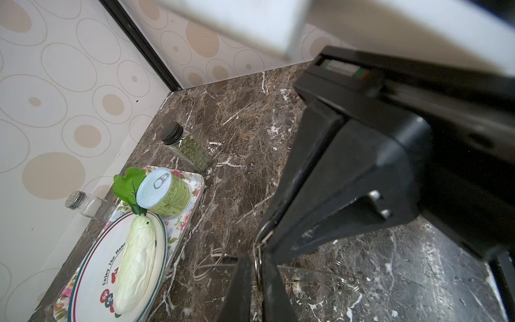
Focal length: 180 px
The spice jar at pixel column 177, row 139: how far in front of the fingers, along the direction the hand points?
0.244 m
how far r the fingers from the floral tray at pixel column 176, row 225
0.296 m
How far must the arm move sideways so the gripper is aligned with the spice jar at pixel column 177, row 139?
0.140 m left
